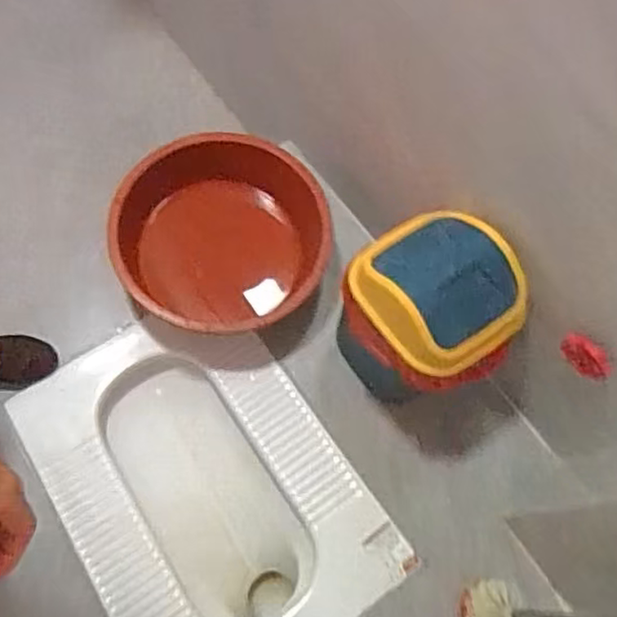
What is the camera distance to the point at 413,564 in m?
1.085

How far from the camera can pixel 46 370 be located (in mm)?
1111

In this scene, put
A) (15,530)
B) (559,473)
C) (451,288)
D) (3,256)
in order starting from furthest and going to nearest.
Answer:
1. (3,256)
2. (559,473)
3. (451,288)
4. (15,530)

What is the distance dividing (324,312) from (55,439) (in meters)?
0.505

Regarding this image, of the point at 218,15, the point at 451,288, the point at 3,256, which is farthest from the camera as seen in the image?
the point at 218,15

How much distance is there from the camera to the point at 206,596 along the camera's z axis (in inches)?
45.32

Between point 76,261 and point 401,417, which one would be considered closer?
point 401,417

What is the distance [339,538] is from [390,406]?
0.227 m

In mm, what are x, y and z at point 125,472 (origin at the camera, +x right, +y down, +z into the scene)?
(-324, 282, 1153)

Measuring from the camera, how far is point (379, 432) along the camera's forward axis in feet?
3.802

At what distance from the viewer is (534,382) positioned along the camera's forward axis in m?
1.130

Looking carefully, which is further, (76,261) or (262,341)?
(76,261)

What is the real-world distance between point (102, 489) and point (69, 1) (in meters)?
1.267

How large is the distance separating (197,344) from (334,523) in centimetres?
36.9

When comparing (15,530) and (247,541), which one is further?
(247,541)

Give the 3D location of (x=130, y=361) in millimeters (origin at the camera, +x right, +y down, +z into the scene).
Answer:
(-320, 93, 1154)

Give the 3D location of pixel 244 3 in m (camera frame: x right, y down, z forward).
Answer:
(-0.152, -0.723, 1.478)

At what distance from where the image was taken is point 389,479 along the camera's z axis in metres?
1.139

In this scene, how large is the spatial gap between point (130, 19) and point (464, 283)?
1173 mm

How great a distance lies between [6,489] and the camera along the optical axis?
41.4 centimetres

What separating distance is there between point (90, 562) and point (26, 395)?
28.5cm

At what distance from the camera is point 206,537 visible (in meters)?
1.161

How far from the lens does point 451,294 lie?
0.916 metres
